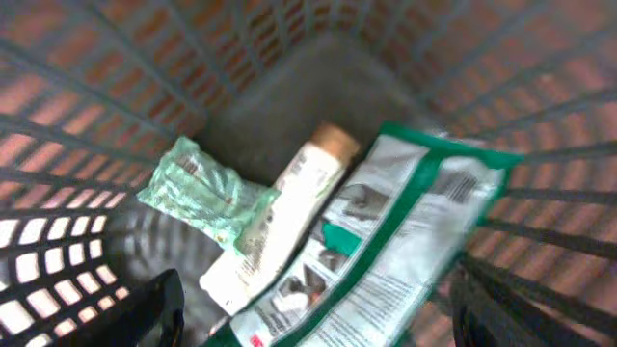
- closer one (pixel <46, 291>, pixel <181, 155>): pixel <46, 291>
- Distance (pixel <445, 61>, pixel <181, 155>) (millimetres): 265
- pixel <272, 266> distance from pixel <323, 154> (millimetres): 113
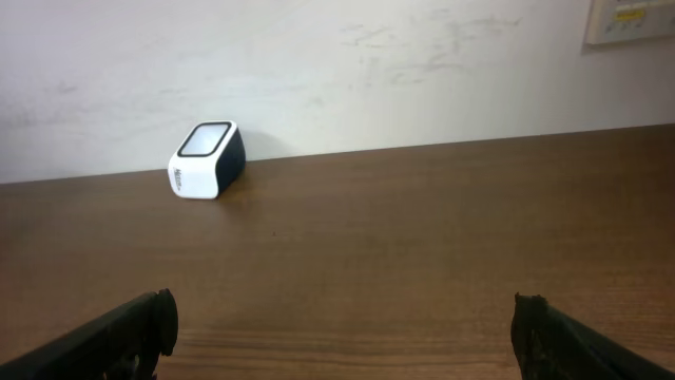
- closer one (pixel <75, 63>, pixel <288, 328>): pixel <288, 328>
- Distance (pixel <397, 92>, pixel <415, 249>) (millimetres): 303
- pixel <288, 328> distance from pixel <499, 159> (millimetres): 411
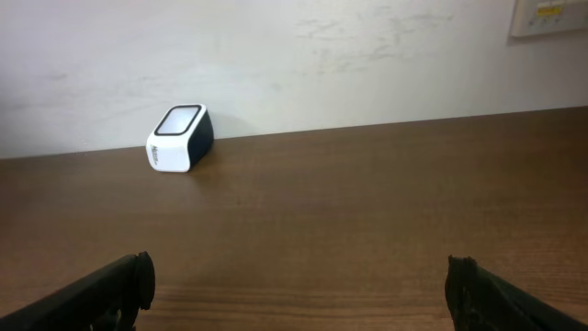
- closer one (pixel <84, 268>, pixel <367, 141>): pixel <84, 268>
- Distance (pixel <552, 181>, pixel <39, 139>) (millimetres): 991
- pixel <119, 158> distance from pixel <455, 245> (millimetres): 640
